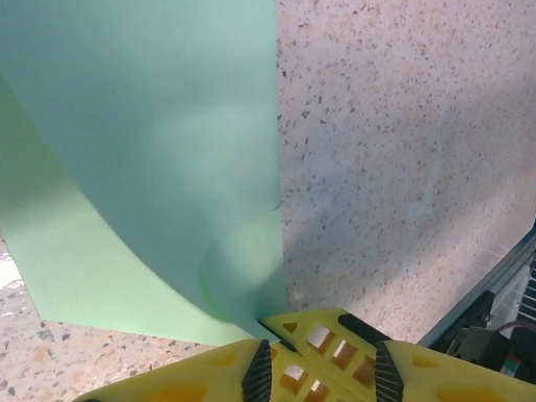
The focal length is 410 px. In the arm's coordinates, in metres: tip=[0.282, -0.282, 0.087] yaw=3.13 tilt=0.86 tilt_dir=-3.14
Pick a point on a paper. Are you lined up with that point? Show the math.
Paper: pixel (139, 116)
Spot straight below the gripper: (156, 245)
Error right in the image ≈ 0.002 m
Error up in the image ≈ 0.044 m
Image right, in the arm's axes = (cos(yaw), sin(yaw)) = (cos(3.13), sin(3.13)) = (-1.000, 0.012)
Image up, in the arm's axes = (-sin(yaw), cos(yaw)) = (-0.012, -1.000)
Move = error right × image right + error up × image up = 0.002 × (-1.000, 0.012) + 0.044 × (-0.012, -1.000) = (-0.003, -0.044) m
New position = tip + move = (0.282, -0.282) + (-0.003, -0.044) = (0.279, -0.326) m
Distance to move = √((-0.003)² + (-0.044)²) = 0.044 m
Lined up (within 0.02 m)? 0.044 ≥ 0.02, so no
